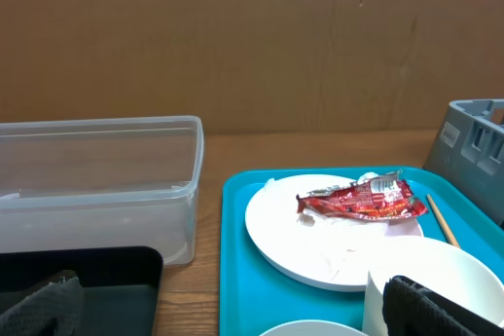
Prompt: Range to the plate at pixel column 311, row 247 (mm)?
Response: 335 millimetres

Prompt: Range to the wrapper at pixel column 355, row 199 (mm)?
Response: 345 millimetres

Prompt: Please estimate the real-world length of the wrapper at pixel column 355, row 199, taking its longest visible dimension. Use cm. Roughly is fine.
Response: 13 centimetres

